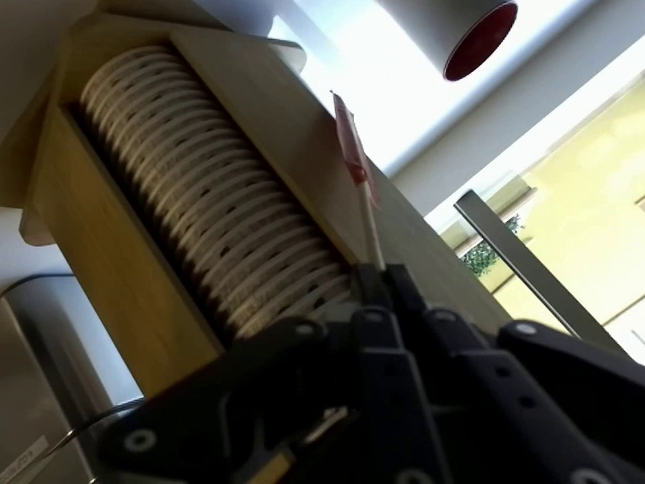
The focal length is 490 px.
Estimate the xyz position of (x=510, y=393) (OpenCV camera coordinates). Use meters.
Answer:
(0.035, 0.028, 0.094)

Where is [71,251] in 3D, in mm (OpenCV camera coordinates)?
(-178, 6, 338)

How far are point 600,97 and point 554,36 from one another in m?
0.245

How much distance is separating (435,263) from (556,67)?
807mm

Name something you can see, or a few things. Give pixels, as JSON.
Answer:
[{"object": "stirrer", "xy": [369, 225]}, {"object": "packet", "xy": [349, 142]}]

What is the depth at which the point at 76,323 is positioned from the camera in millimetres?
489

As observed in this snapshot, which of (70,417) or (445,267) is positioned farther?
(70,417)

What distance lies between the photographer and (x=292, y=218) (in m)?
0.284

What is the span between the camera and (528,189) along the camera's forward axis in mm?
1340

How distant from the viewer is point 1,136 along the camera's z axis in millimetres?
338

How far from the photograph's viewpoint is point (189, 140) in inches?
11.59

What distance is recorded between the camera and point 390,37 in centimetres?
57.0

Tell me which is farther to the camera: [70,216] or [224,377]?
[70,216]

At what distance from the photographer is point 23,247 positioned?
17.69 inches

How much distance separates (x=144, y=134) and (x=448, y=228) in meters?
0.933

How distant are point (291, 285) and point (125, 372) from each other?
31.4 cm

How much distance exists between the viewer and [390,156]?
0.905 metres

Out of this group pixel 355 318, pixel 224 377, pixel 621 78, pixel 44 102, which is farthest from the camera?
pixel 621 78
